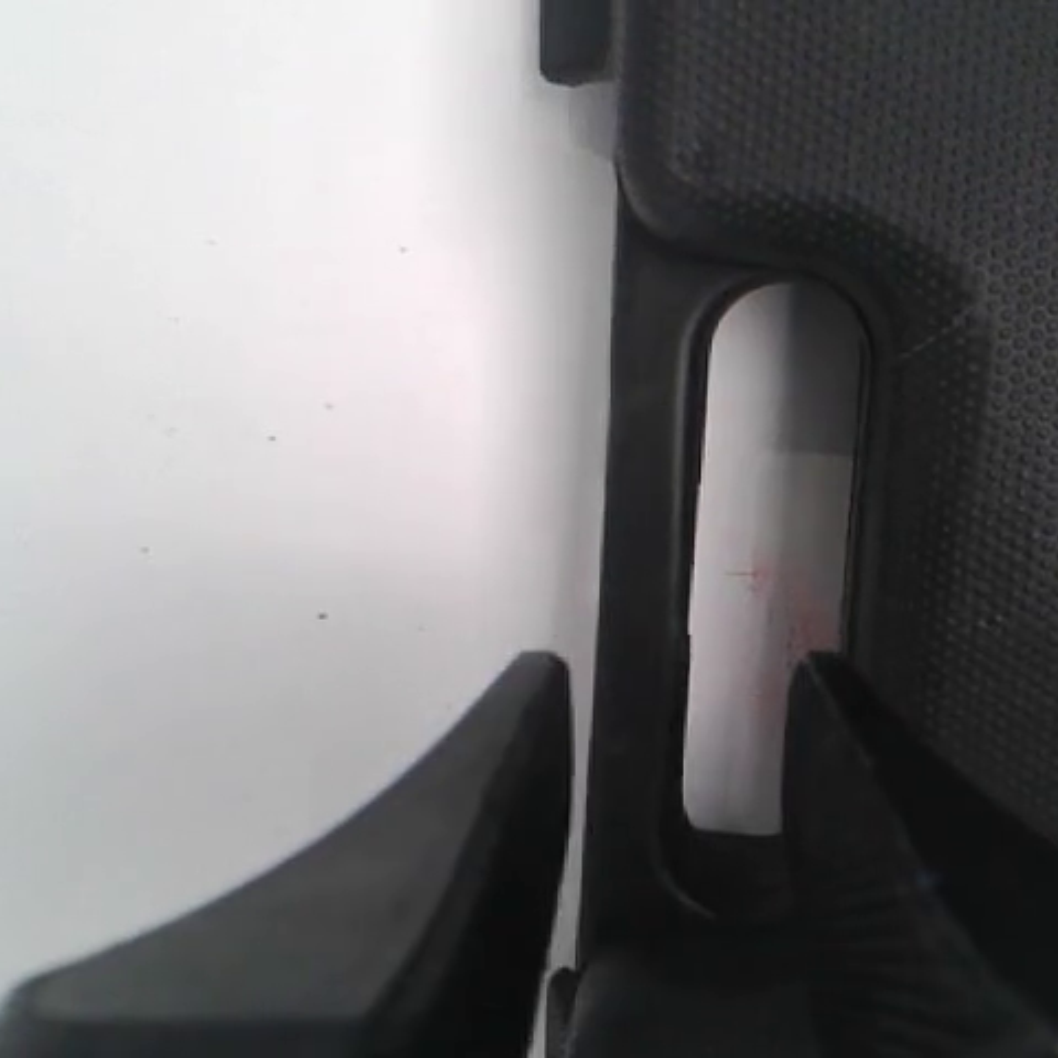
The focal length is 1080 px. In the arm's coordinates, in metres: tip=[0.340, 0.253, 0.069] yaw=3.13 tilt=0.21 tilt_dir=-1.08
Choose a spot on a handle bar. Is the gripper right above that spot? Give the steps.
Handle bar: at (638, 505)
Spot straight below the gripper: (700, 654)
Error right in the picture ~ -0.009 m
Error up in the picture ~ 0.023 m
Picture right, in the arm's axes = (cos(yaw), sin(yaw)) = (cos(3.13), sin(3.13)) = (-1.000, 0.012)
Picture up, in the arm's axes = (-sin(yaw), cos(yaw)) = (-0.012, -1.000)
Move = error right * picture right + error up * picture up = -0.009 * (-1.000, 0.012) + 0.023 * (-0.012, -1.000) = (0.009, -0.023) m
Target = tip + move = (0.340, 0.253) + (0.009, -0.023) = (0.349, 0.230) m
Length of the move = sqrt(0.009**2 + (-0.023)**2) = 0.025 m
Lined up (within 0.02 m)? 0.025 >= 0.02, so no
